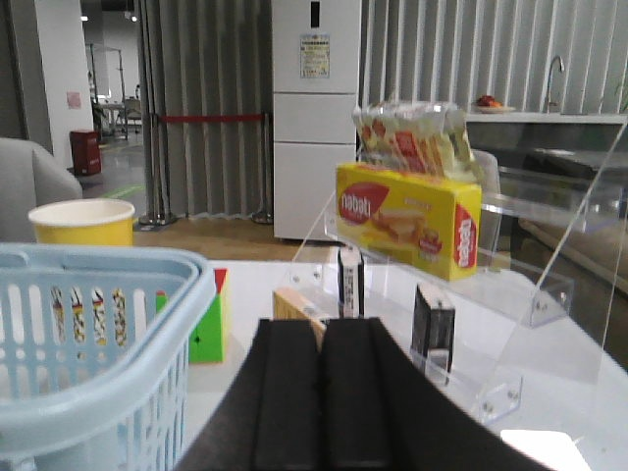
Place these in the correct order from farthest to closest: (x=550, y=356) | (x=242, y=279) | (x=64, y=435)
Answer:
1. (x=242, y=279)
2. (x=550, y=356)
3. (x=64, y=435)

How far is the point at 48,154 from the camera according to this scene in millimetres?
1666

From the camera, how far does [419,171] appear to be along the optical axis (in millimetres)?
551

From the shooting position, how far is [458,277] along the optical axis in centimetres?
47.8

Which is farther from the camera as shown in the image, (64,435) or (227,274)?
(227,274)

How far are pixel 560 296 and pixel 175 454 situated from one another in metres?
0.348

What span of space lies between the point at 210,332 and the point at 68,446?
35.0 centimetres

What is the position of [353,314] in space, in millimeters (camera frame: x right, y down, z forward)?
(47, 99, 531)

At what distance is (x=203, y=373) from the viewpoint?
0.581 metres

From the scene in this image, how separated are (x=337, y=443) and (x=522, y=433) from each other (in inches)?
19.36

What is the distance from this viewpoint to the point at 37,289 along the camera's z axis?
17.10 inches

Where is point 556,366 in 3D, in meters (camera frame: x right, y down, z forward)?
(0.301, 0.175, 0.598)

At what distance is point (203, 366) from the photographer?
59.5 cm

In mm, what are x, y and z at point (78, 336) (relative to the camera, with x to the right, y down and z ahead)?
(-210, 101, 439)

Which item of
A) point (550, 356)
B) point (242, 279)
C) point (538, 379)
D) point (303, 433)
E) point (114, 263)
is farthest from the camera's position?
point (242, 279)

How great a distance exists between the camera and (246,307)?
2.468ft

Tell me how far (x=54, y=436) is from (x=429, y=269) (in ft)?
1.210

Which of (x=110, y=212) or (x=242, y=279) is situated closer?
(x=110, y=212)

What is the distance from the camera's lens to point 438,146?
0.512 meters

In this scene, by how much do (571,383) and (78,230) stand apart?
595 millimetres

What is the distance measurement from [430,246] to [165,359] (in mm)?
298

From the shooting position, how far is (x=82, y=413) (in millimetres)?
229

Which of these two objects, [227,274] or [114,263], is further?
[227,274]
